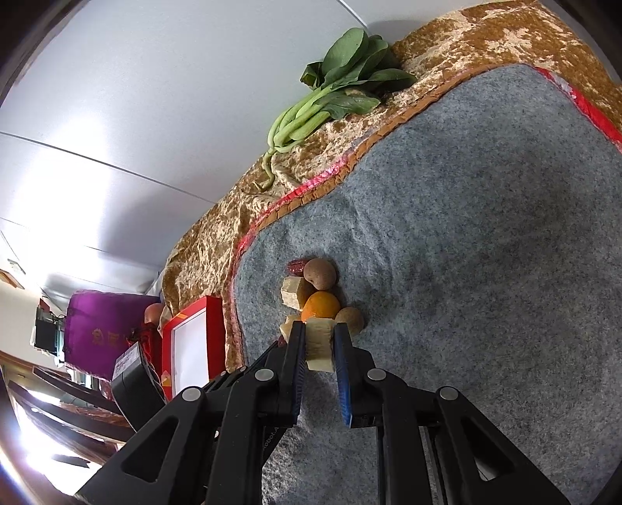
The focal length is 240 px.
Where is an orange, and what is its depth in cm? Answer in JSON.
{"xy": [321, 305], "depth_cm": 17.5}
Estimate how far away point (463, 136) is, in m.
0.12
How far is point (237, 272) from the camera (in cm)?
27.9
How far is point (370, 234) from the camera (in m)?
0.17
